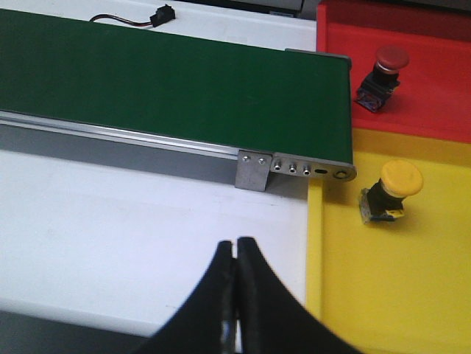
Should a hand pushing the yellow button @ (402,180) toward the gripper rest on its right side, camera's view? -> yes
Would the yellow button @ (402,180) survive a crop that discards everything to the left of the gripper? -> yes
